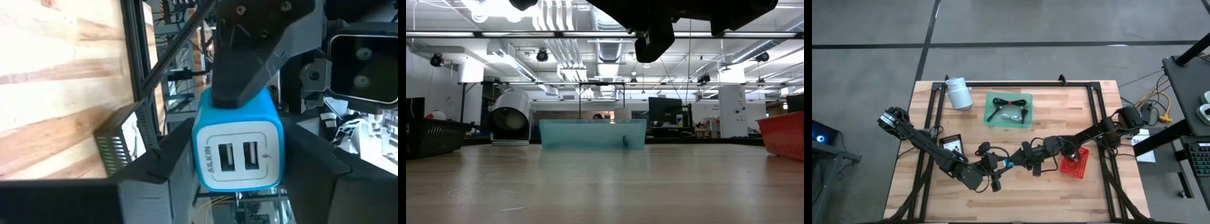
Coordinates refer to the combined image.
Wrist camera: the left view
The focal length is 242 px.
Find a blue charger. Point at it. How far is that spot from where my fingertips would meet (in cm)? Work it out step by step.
Where the fingertips would meet: pixel (241, 129), depth ≈ 10.9 cm
Blue charger: pixel (238, 153), depth ≈ 8.5 cm
Forward = object depth - fingertip depth = 8.5 - 10.9 = -2.4 cm
Right of the fingertips ≈ -0.3 cm
Down from the fingertips ≈ 0.5 cm
Straight-line distance = √(forward² + right² + down²) = √((-2.4)² + (-0.3)² + 0.5²) = 2.5 cm
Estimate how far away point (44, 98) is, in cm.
27.6
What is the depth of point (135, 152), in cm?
39.3
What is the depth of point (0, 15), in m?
0.234
